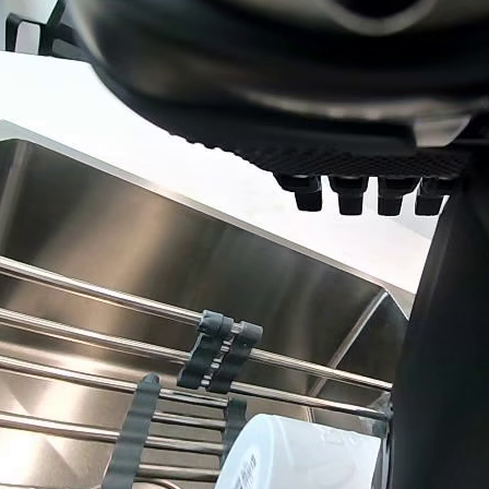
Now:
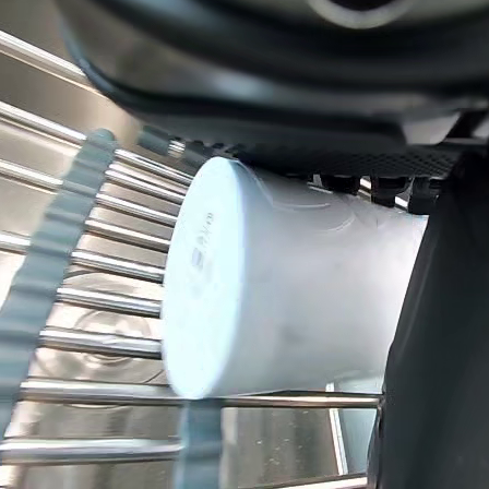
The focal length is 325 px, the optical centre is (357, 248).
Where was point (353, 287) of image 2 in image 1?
out of view
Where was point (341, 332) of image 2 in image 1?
out of view
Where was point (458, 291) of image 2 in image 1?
on the gripper
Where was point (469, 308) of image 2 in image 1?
on the gripper
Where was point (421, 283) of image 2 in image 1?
on the gripper
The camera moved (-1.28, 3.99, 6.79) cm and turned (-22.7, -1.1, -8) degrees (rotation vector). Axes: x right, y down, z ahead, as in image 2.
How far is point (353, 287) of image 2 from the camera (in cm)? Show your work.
In image 1: out of view, so can't triangulate
Depth ≈ 9.1 cm
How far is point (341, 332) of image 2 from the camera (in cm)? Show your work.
In image 1: out of view, so can't triangulate
Depth ≈ 9.1 cm
